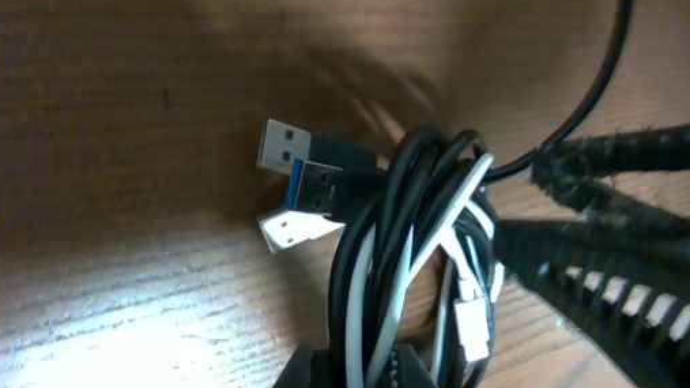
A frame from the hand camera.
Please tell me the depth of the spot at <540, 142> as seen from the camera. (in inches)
Estimated at 7.3 in.
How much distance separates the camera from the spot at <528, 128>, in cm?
Depth: 18.1 cm.
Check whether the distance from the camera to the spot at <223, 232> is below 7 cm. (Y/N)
N
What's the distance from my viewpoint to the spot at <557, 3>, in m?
Roughly 0.178 m.
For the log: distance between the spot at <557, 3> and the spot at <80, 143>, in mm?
That's roughly 177 mm.
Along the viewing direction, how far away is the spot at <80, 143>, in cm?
It's about 10.5 cm away.
